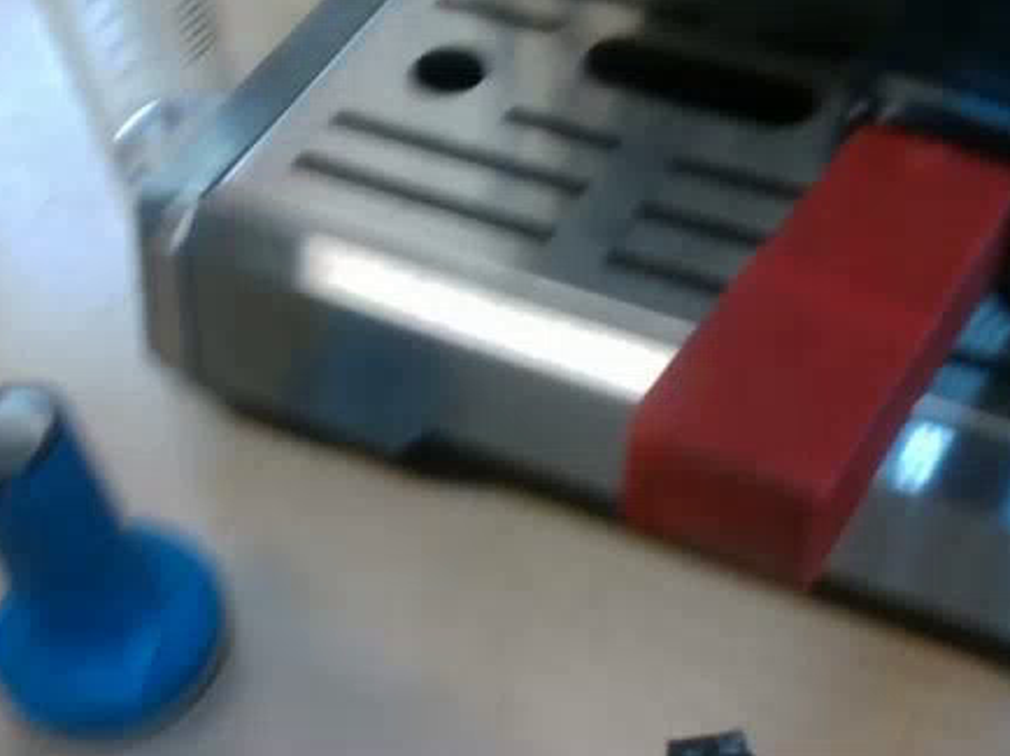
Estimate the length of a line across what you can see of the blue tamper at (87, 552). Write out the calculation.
Actual size ~ 7.4 cm
Edges: (50, 390), (129, 730)
Size in pixels = sqrt((129 - 50)**2 + (730 - 390)**2) = 349 px
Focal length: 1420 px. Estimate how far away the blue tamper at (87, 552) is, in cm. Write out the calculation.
Depth = focal length * actual size / size in pixels = 1420 * 7.4 / 349 = 30.1 cm
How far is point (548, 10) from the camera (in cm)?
34.8
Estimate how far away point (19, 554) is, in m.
0.28
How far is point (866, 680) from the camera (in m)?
0.30
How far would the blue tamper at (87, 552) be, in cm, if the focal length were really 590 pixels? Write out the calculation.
Depth = focal length * actual size / size in pixels = 590 * 7.4 / 349 = 12.5 cm
